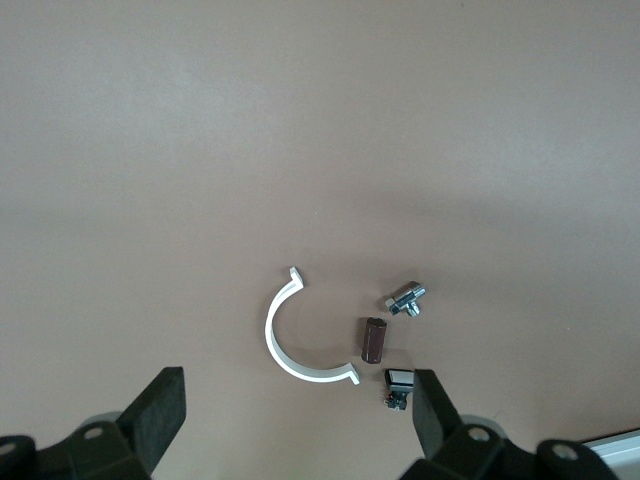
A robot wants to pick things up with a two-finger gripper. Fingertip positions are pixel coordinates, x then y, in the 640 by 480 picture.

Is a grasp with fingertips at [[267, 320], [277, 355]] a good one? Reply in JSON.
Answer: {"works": false, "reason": "too_narrow"}

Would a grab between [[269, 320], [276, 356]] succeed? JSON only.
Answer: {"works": false, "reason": "too_narrow"}

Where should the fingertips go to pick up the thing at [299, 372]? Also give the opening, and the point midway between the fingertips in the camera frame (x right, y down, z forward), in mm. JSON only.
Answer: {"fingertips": [[268, 354], [286, 344]], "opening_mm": 31, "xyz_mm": [-68, 156, 573]}

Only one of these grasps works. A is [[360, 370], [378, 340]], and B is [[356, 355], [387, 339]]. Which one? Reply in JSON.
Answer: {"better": "B", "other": "finger_hits_object"}

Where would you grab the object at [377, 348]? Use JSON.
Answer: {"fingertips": [[356, 336], [388, 339]]}

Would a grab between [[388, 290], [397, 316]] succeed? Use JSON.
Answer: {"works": true}

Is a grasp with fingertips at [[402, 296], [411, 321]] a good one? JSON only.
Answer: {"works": false, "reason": "finger_hits_object"}

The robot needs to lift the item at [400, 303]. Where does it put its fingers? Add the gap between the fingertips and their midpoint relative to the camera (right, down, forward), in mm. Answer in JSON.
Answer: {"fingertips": [[400, 283], [413, 318]], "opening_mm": 60, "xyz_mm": [123, 82, 564]}

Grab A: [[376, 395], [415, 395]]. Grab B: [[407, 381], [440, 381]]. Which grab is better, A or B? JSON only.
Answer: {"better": "A", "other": "misses"}

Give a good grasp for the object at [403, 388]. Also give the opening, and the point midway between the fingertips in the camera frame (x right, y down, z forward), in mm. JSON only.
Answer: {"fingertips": [[379, 388], [412, 387]], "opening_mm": 51, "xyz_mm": [112, 222, 595]}

